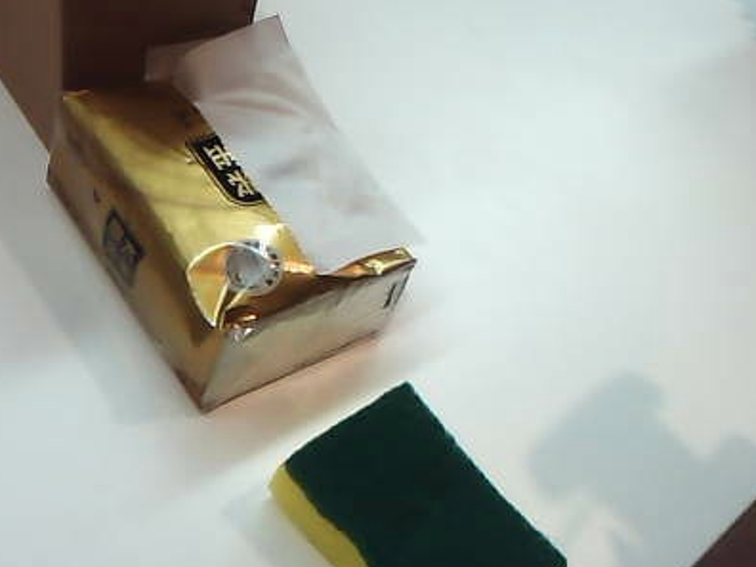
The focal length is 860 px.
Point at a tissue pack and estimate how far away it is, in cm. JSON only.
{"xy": [209, 268], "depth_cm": 33.5}
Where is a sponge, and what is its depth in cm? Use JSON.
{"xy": [441, 564], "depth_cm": 32.8}
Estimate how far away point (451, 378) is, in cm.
42.0
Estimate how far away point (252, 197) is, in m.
0.35
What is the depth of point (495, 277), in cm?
47.4
